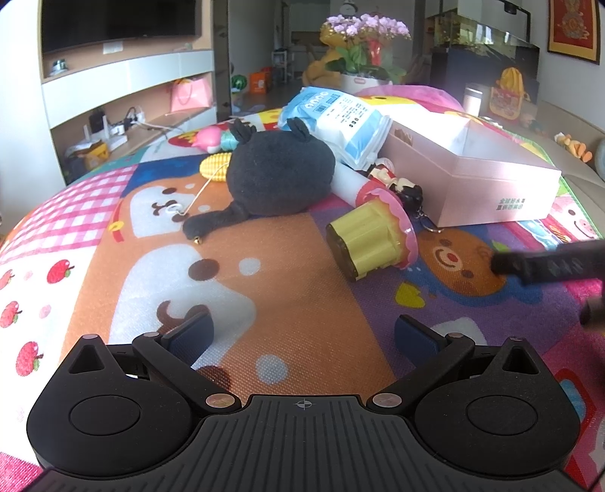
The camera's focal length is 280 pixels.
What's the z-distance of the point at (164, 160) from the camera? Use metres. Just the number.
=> 0.355
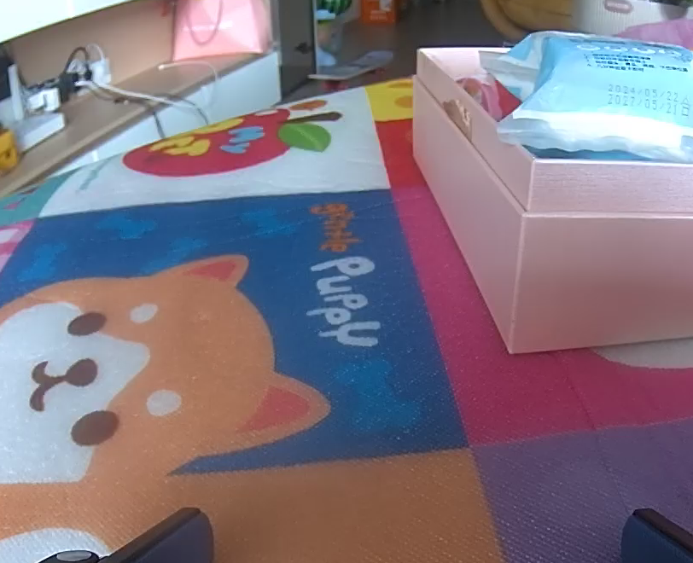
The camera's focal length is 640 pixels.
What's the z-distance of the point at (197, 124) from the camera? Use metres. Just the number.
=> 1.836
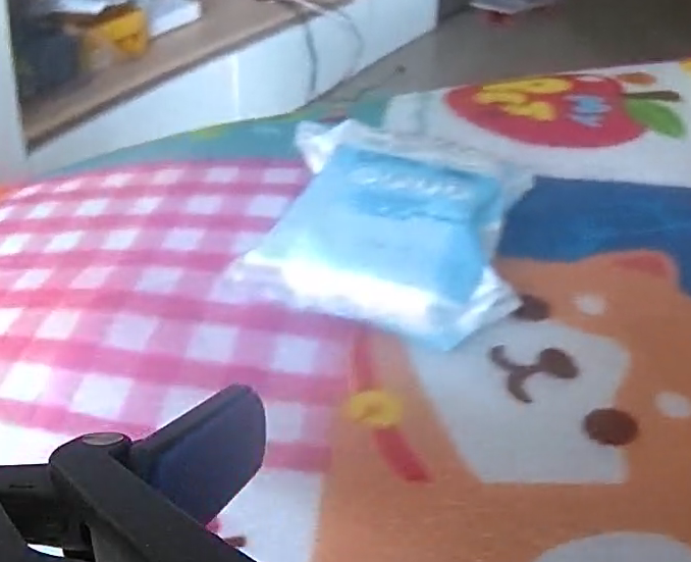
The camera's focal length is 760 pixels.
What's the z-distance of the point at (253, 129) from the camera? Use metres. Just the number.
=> 0.401
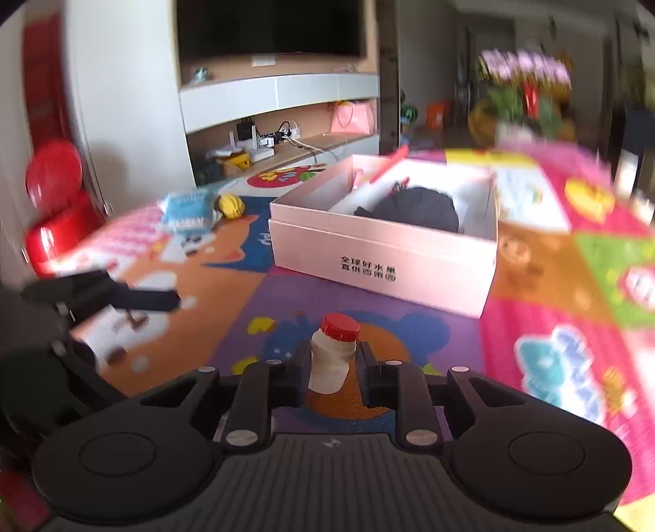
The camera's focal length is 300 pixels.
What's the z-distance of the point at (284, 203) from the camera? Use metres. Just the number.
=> 0.282
